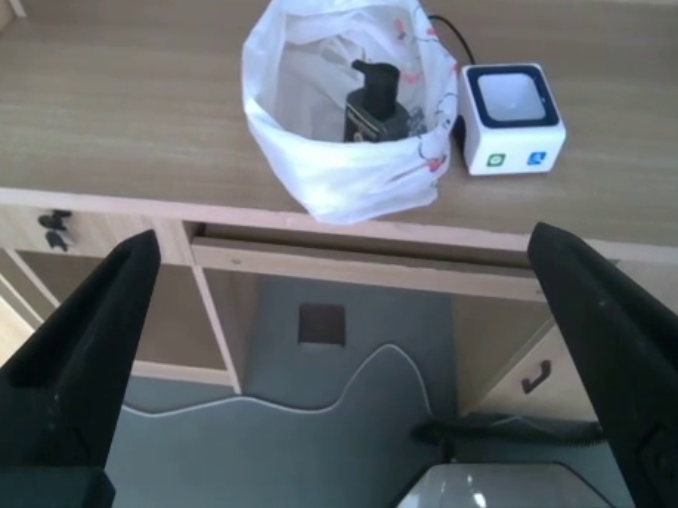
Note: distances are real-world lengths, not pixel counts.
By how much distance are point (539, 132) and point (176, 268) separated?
32.84 inches

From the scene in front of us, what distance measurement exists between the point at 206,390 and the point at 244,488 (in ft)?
0.741

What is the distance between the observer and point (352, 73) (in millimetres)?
644

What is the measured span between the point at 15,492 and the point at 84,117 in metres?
0.606

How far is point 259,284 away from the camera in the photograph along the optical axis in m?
1.233

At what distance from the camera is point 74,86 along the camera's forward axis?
1.981ft

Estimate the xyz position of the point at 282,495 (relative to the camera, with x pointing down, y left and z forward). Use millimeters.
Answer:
(492, 117, 996)

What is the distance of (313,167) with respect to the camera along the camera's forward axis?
43.3 cm

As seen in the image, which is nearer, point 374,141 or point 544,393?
point 374,141

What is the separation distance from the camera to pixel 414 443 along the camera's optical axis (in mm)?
1073

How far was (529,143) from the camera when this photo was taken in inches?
21.06

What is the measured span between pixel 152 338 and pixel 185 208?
2.009 ft

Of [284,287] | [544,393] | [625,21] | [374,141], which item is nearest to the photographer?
[374,141]

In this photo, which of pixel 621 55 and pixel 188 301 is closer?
pixel 621 55

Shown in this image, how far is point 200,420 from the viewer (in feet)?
3.491

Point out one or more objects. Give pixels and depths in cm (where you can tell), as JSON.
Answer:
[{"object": "bag", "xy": [334, 123]}, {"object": "scanner", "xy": [511, 115], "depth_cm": 53.8}]

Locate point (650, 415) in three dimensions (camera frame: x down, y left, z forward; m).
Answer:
(0.028, -0.053, 0.090)

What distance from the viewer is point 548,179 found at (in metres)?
0.569
